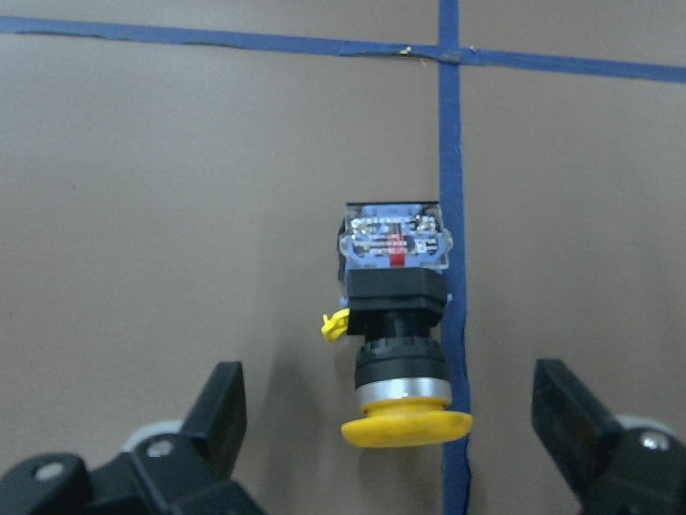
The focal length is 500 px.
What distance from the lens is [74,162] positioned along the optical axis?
7.95 inches

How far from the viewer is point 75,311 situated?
0.179 metres

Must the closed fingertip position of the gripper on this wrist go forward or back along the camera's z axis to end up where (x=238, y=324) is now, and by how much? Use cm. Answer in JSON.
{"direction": "forward", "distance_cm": 2.2}

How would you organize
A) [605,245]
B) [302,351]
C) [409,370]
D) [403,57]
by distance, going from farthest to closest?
[403,57] > [605,245] > [302,351] > [409,370]

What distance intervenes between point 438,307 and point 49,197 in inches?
6.10

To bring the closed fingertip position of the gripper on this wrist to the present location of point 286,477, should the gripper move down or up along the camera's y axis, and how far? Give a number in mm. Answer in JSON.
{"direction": "down", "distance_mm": 33}

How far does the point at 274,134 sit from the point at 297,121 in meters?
0.011

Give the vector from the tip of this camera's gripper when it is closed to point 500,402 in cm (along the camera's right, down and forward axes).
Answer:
(4.0, 1.3, 1.6)

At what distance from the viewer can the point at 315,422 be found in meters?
0.170

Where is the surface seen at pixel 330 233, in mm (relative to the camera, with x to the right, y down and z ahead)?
(-8, -9, 196)

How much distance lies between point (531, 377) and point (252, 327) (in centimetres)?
10.1

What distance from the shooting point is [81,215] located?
194 millimetres

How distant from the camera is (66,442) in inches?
6.42

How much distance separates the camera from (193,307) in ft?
0.598

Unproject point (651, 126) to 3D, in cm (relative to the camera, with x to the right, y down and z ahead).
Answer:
(13.4, -5.8, 22.4)

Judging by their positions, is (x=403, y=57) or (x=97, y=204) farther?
(x=403, y=57)

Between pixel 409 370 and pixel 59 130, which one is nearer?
pixel 409 370

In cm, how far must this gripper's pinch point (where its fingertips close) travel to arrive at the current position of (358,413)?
2.2

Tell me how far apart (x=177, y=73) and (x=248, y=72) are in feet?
0.101

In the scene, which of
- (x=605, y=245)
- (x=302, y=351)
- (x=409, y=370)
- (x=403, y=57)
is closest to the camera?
(x=409, y=370)

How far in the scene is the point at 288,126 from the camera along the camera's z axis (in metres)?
0.214

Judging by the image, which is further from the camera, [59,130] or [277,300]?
[59,130]

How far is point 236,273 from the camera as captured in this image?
7.40 inches

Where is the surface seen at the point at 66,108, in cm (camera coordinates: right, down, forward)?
(-12.0, -6.2, 21.1)

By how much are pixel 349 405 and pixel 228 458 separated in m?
0.053

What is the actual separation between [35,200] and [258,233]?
0.289ft

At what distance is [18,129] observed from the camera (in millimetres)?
206
